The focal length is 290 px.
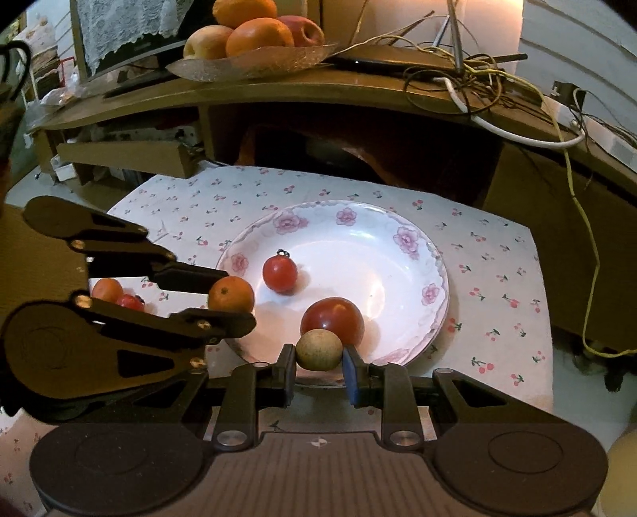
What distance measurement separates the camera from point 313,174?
376 millimetres

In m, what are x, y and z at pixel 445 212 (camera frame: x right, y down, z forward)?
(0.143, -0.077, 0.309)

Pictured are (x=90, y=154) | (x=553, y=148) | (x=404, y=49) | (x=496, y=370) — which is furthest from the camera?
(x=90, y=154)

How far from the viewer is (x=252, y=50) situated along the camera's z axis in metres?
0.24

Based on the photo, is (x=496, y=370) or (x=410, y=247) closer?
(x=496, y=370)

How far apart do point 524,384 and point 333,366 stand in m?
0.16

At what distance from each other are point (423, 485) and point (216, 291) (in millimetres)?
163

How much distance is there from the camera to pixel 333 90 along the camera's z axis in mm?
276

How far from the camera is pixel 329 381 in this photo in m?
0.17

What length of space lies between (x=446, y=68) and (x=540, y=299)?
33.4 cm

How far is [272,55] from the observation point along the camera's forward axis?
9.90 inches

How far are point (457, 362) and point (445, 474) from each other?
17.9cm

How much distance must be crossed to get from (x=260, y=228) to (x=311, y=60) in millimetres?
230

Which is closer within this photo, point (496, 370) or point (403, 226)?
point (496, 370)

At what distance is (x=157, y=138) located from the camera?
419 millimetres

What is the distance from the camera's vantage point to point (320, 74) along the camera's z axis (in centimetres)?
31.6

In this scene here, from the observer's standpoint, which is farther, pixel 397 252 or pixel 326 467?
pixel 397 252

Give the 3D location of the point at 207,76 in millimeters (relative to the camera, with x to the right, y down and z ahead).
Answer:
(-143, -259, 289)

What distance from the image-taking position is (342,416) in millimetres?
179

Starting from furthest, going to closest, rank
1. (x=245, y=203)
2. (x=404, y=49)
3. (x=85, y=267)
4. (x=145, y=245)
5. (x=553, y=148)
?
(x=404, y=49) > (x=245, y=203) > (x=553, y=148) > (x=145, y=245) > (x=85, y=267)

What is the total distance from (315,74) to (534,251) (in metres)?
0.34

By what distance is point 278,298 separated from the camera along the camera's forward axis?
0.24 metres

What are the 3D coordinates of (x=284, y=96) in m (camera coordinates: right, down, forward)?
(-0.041, -0.213, 0.293)
